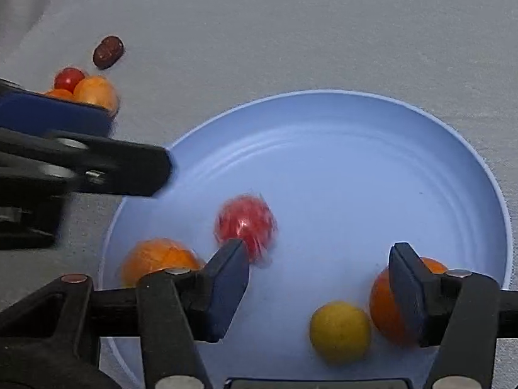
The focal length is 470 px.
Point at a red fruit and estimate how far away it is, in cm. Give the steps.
Location: (245, 217)
Edge pixels: (219, 210), (272, 238)
Size in pixels = √((272 − 219)² + (238 − 210)²) = 60 px
Physical size ≈ 2.9 cm
Depth = focal length × physical size / size in pixels = 470 × 2.9 / 60 = 22.7 cm
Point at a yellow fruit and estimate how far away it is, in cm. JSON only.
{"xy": [339, 328], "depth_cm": 18.3}
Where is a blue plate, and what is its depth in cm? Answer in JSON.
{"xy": [353, 174], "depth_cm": 26.3}
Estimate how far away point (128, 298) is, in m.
0.09
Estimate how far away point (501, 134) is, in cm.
27.4
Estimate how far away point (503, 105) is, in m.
0.29
